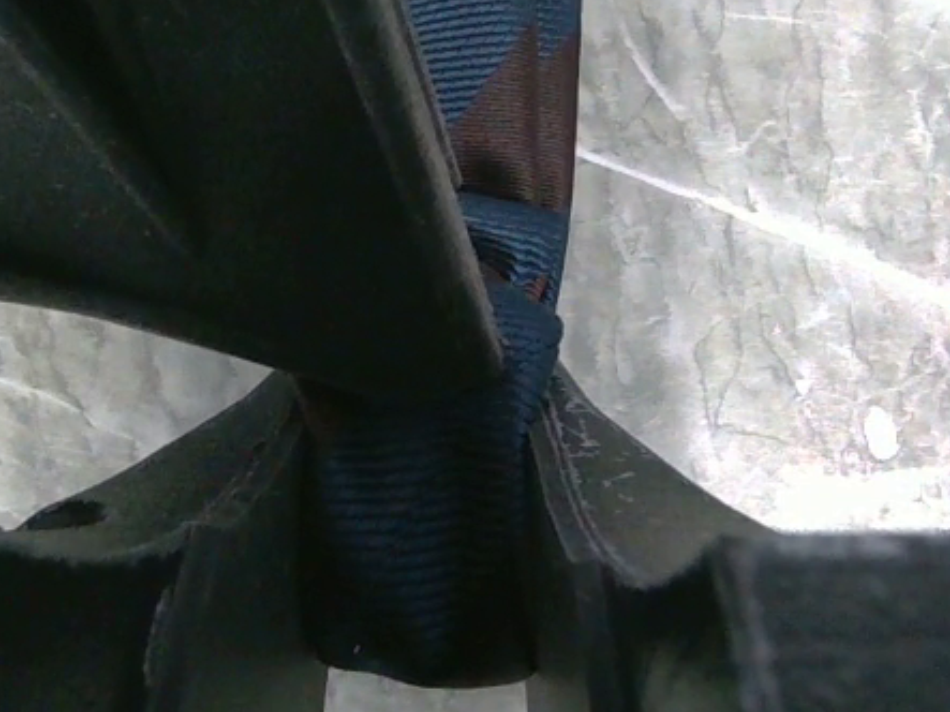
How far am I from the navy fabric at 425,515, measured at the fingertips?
Around 4.3 cm.

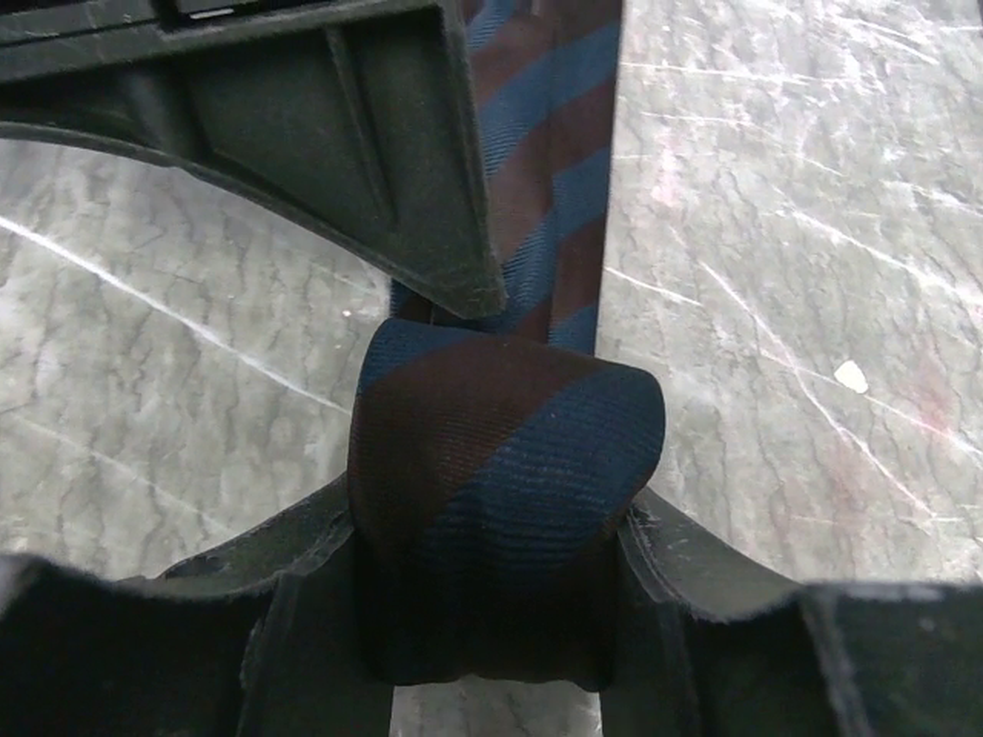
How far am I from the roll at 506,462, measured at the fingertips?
Around 4.5 cm.

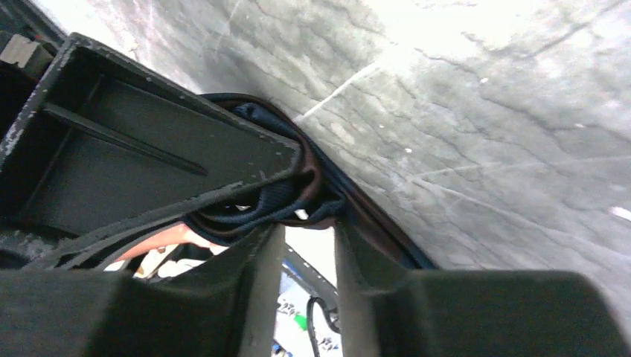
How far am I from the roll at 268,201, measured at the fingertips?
Around 3.1 cm.

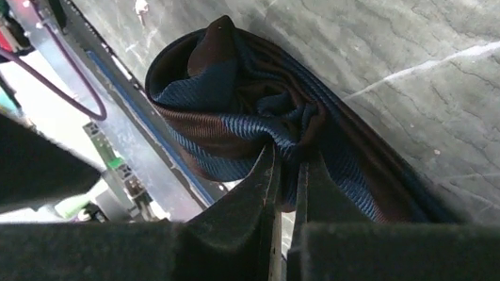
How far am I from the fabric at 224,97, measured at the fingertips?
Around 3.2 cm.

